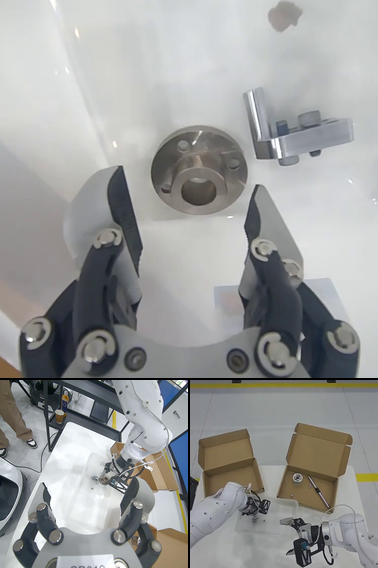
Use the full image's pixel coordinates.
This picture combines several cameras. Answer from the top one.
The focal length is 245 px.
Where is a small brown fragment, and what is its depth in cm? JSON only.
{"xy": [284, 14], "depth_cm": 9.9}
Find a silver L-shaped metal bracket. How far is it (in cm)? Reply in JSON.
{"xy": [296, 134], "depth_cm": 11.1}
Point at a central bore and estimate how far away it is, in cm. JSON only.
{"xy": [198, 182], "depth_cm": 13.5}
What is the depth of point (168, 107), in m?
0.123
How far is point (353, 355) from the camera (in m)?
0.065
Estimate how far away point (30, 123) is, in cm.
13.1
